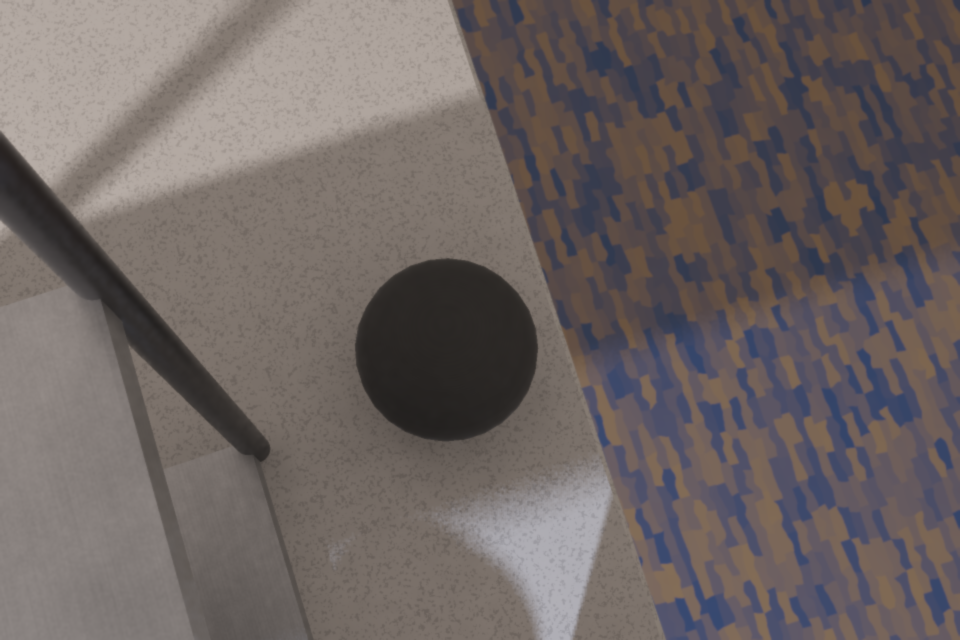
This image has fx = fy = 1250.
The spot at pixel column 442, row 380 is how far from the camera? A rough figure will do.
42 centimeters
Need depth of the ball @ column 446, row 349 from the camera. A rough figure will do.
42 centimeters
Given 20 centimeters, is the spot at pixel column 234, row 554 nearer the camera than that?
no
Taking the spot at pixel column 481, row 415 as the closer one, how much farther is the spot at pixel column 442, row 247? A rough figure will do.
7 centimeters
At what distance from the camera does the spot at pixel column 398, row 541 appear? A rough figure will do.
47 centimeters
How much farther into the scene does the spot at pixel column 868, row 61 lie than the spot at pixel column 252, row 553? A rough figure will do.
104 centimeters
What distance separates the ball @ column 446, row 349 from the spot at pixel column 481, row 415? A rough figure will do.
3 centimeters
